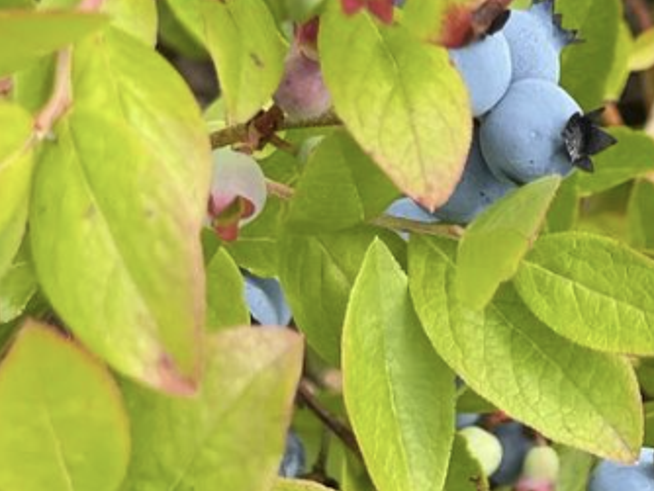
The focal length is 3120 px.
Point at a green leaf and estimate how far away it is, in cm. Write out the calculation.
Pixel: (128, 212)
Opposite edges: (114, 38), (136, 380)
Size in pixels = sqrt((136 - 114)**2 + (380 - 38)**2) = 343 px
True size ~ 2.2 cm
Distance from the camera = focal length * true size / size in pixels = 3120 * 2.2 / 343 = 20.0 cm
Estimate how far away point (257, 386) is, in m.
0.201
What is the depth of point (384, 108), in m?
0.215
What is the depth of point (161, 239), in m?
0.195
